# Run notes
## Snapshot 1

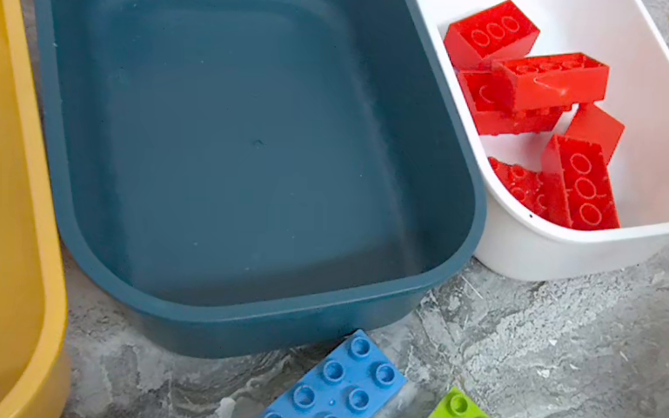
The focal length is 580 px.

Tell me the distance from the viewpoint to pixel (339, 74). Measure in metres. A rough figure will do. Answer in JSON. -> {"result_m": 0.37}
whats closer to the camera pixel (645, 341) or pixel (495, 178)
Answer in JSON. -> {"result": "pixel (495, 178)"}
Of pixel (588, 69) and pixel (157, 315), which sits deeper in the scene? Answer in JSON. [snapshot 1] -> {"result": "pixel (588, 69)"}
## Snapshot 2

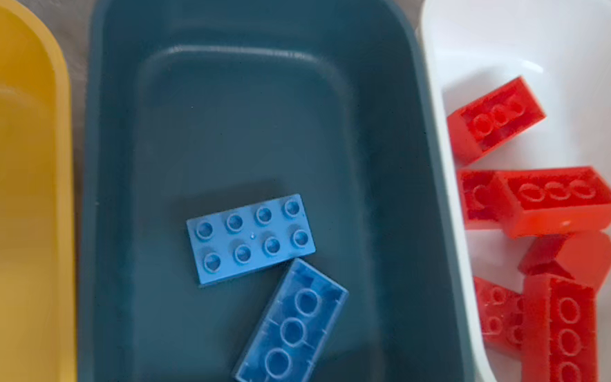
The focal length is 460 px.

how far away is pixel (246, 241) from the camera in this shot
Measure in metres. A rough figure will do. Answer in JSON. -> {"result_m": 0.24}
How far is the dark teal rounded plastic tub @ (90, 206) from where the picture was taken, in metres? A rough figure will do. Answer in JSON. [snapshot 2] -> {"result_m": 0.18}
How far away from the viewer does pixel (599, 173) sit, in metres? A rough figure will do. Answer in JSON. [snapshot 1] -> {"result_m": 0.31}
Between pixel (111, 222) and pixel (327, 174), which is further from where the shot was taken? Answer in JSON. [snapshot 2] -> {"result": "pixel (327, 174)"}
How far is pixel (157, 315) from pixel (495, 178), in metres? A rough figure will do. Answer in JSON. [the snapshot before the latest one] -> {"result_m": 0.15}
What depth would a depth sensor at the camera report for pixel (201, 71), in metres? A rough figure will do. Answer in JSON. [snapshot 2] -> {"result_m": 0.28}
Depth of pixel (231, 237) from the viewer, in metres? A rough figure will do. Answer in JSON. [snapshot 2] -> {"result_m": 0.24}
